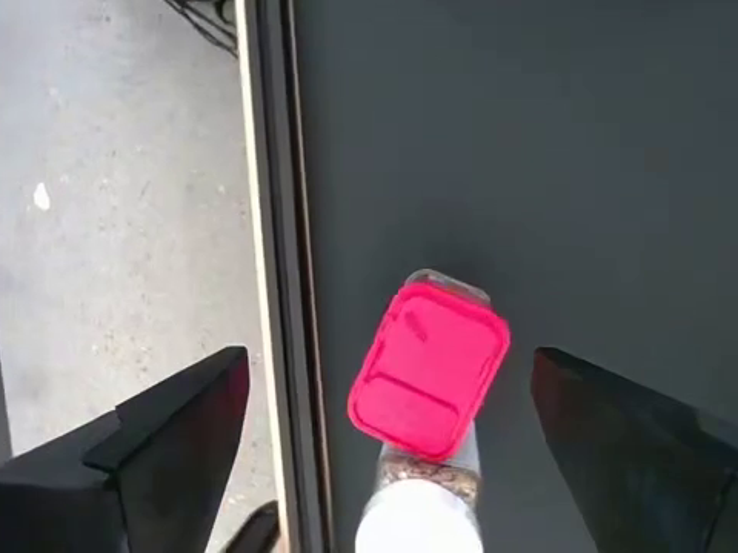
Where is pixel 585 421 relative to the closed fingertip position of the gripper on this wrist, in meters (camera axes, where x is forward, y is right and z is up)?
(-0.019, 0.033, -0.006)

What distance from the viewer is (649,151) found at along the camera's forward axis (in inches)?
9.83

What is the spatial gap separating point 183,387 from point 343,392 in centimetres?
20.9

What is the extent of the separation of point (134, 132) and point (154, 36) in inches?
8.94

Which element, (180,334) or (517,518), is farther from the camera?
(180,334)

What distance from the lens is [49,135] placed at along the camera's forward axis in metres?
1.207

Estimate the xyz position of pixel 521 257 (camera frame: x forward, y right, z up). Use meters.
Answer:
(0.263, 0.080, 0.010)

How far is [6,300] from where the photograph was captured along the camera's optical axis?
126.5cm

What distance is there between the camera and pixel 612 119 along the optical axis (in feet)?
0.824

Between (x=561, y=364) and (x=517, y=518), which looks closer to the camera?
(x=561, y=364)

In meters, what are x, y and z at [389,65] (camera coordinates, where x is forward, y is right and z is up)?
(0.265, 0.011, 0.112)

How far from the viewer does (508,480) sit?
27.4 centimetres

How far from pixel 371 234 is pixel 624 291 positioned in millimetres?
134

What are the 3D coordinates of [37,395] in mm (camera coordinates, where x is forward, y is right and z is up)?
(1270, -873, -314)

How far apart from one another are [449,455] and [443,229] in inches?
4.72

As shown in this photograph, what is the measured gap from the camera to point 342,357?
282 mm

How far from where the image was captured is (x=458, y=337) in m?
0.191

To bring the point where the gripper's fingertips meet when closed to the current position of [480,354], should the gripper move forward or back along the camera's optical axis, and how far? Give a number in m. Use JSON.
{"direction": "forward", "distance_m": 0.080}

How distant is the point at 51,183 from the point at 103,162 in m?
0.160

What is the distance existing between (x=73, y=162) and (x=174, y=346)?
521mm

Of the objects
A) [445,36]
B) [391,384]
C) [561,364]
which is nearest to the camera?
[561,364]

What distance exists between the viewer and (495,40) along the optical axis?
25.6cm

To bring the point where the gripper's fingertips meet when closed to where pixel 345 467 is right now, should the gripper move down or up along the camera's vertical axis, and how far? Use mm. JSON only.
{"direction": "down", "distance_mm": 91}

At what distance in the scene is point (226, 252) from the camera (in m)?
1.155

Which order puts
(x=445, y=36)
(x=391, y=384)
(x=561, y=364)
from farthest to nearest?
(x=445, y=36), (x=391, y=384), (x=561, y=364)

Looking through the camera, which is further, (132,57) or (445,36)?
(132,57)

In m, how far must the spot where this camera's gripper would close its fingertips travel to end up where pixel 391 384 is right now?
0.087
